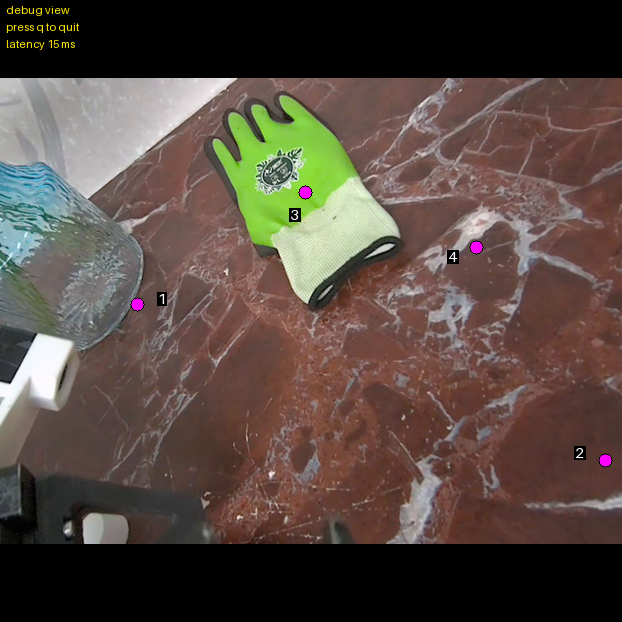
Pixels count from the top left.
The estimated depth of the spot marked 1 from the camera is 15.1 inches.
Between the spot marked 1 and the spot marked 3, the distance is 7.1 inches.
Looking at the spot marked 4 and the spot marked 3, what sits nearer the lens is the spot marked 4.
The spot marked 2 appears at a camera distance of 8.1 inches.
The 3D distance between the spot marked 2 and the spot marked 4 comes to 4.7 inches.
